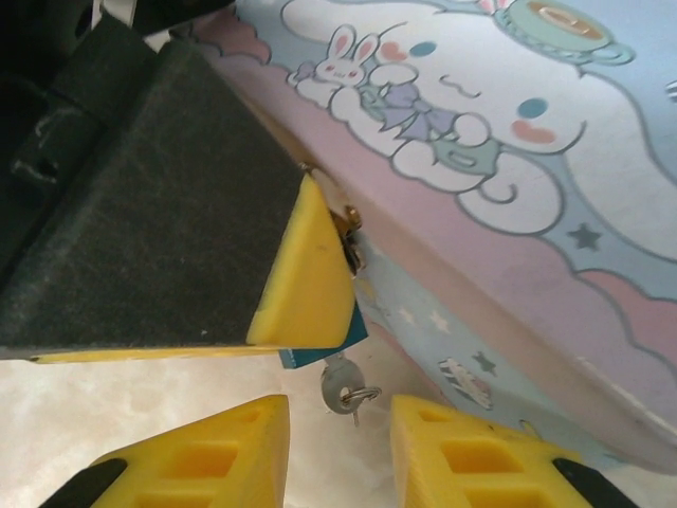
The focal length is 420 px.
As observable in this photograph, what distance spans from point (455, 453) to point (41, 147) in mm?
83

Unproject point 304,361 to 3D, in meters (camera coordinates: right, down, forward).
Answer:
(-0.008, 0.025, 0.101)

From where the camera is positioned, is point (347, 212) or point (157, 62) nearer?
point (157, 62)

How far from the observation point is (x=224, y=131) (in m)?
0.075

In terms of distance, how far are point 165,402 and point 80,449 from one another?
0.113 feet

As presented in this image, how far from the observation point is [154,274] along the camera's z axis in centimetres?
6.3

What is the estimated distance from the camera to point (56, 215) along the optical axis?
2.39 inches

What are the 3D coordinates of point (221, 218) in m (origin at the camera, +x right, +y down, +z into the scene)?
(-0.020, -0.007, 0.071)

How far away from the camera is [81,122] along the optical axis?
0.218 ft

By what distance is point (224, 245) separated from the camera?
0.071 m

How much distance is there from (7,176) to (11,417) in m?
0.147

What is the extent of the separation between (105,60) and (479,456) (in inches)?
3.69

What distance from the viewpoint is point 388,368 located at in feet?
0.552

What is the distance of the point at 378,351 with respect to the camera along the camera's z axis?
171 mm

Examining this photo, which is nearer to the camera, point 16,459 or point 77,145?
point 77,145

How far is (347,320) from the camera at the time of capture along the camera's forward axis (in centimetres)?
10.5

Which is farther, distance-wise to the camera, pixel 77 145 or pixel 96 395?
pixel 96 395

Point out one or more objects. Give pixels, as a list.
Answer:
- key (342, 386)
- padlock (314, 356)
